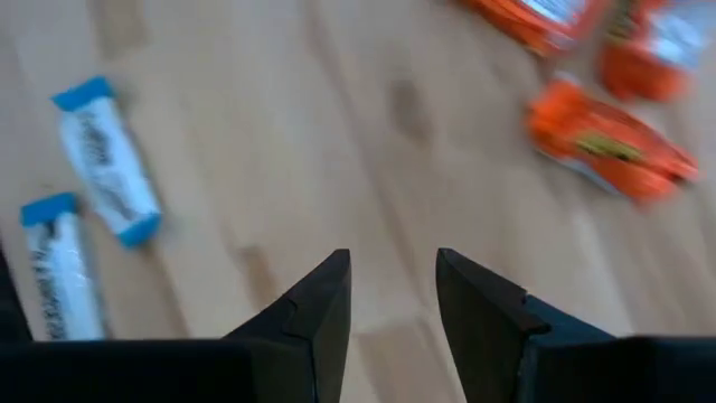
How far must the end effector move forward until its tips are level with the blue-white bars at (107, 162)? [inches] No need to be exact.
That'd be 4 inches.

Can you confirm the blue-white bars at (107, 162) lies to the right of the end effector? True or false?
False.

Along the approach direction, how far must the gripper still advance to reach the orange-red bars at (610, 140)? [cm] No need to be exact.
6 centimeters along the approach axis.

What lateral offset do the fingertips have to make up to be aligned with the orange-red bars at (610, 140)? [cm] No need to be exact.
Estimate: 10 centimeters right.

